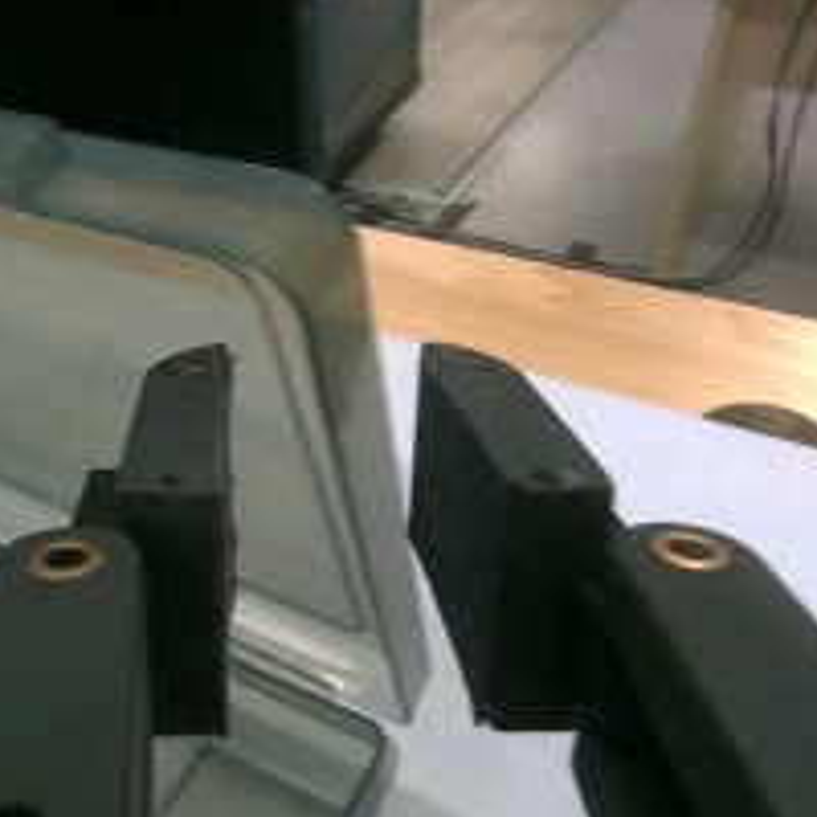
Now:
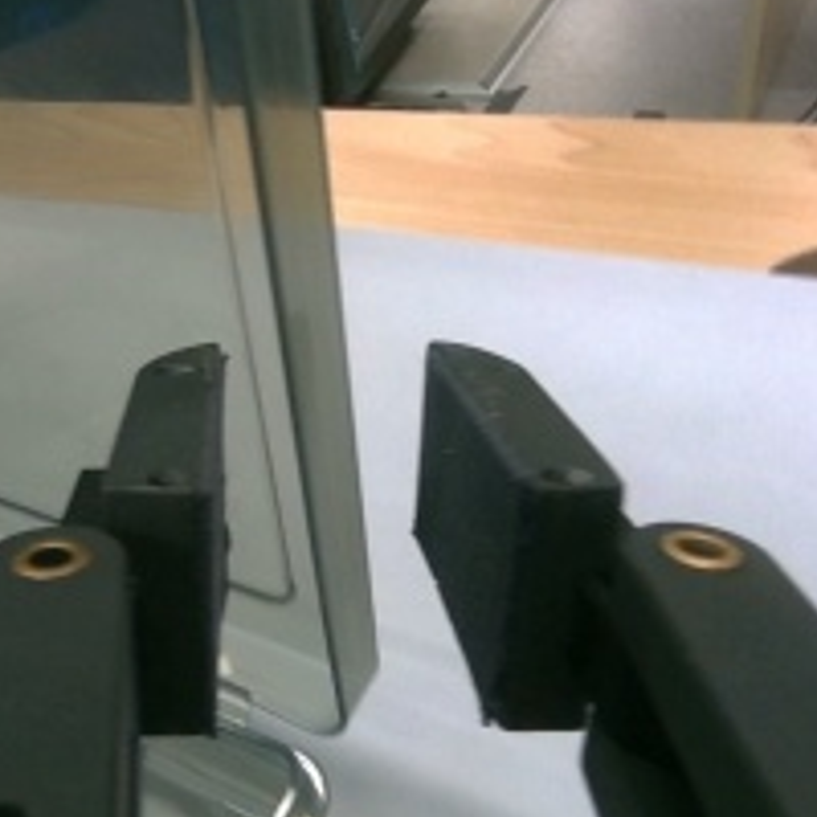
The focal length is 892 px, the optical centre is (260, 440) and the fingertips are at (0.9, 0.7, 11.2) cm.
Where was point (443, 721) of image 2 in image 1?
[438, 720]
